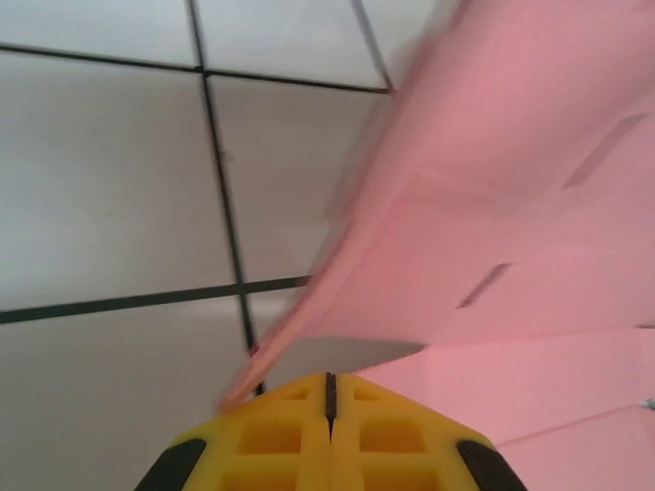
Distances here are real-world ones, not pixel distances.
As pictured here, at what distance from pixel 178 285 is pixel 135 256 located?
0.017 m

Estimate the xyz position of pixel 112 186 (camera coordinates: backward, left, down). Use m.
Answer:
(-0.141, 0.075, -0.021)

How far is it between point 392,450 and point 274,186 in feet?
0.391

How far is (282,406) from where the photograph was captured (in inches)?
2.91

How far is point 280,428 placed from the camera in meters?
0.070

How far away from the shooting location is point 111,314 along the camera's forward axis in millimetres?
126

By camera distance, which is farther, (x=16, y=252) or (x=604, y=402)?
(x=604, y=402)

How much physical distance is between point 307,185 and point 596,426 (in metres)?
0.169

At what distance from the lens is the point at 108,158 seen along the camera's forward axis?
145 millimetres

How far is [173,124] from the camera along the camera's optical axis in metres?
0.161

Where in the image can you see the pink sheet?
(491, 205)

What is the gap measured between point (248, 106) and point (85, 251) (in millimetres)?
91

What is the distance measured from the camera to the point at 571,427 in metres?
0.176

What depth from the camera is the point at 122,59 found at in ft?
0.535

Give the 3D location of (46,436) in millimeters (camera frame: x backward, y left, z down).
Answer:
(-108, 75, 51)

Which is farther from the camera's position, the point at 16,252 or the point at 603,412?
the point at 603,412

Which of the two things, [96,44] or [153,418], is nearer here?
[153,418]

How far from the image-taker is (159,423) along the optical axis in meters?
0.119
